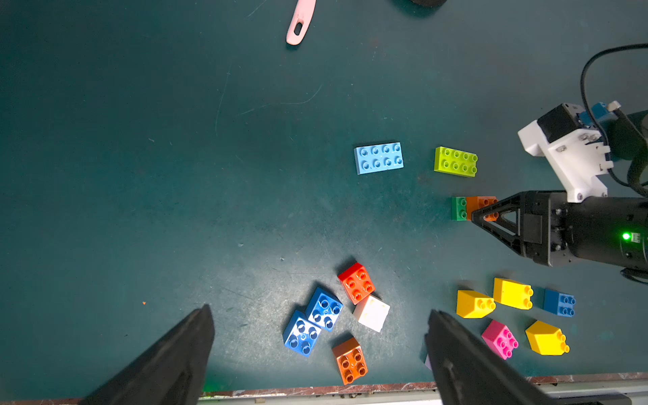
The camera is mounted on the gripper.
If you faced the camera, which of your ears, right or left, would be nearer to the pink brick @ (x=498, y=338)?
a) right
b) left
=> b
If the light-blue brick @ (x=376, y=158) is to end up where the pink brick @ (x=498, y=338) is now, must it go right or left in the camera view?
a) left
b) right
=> b
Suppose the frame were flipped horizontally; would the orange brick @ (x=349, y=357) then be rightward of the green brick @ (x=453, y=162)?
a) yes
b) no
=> a
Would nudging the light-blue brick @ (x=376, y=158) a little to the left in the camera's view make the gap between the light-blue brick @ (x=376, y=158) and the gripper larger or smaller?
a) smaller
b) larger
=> a
